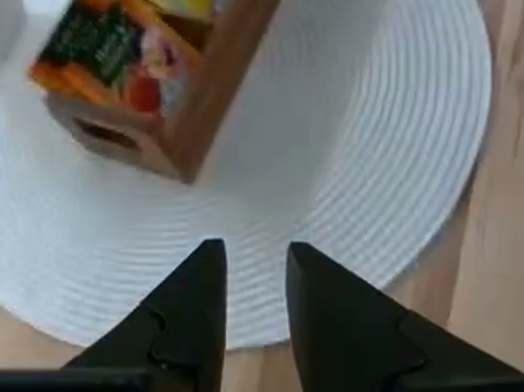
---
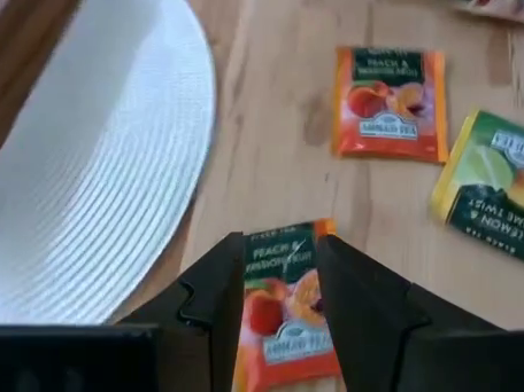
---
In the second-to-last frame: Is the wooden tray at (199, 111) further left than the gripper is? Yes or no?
Yes.
